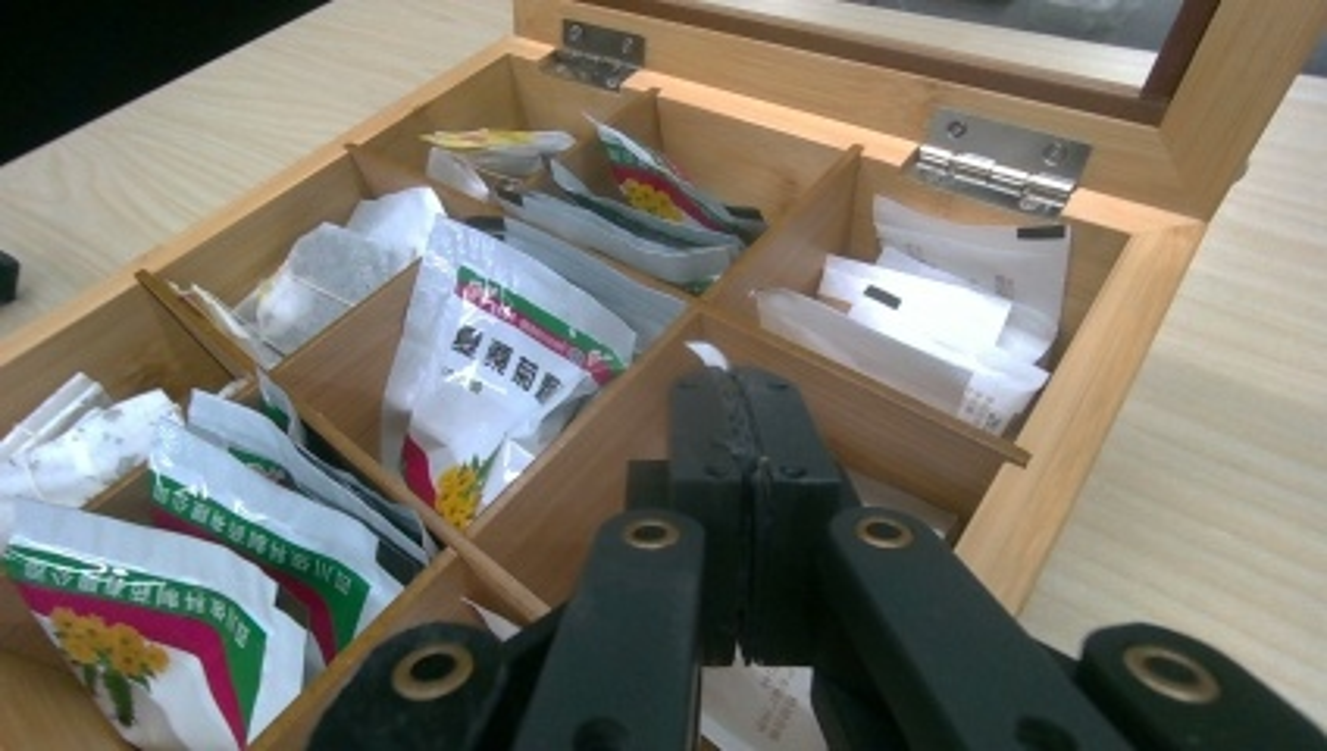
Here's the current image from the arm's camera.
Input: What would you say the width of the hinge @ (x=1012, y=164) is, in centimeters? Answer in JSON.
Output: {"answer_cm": 2.0}
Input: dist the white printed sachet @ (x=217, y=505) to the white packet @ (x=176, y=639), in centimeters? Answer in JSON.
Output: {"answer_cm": 2.5}
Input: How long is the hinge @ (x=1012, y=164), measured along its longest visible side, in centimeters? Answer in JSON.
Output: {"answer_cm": 3.6}
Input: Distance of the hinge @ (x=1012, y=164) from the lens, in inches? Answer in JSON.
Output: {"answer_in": 6.5}
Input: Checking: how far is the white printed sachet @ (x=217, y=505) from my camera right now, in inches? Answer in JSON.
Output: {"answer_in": 5.3}
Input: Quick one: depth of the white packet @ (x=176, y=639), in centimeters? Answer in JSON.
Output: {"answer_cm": 12.7}
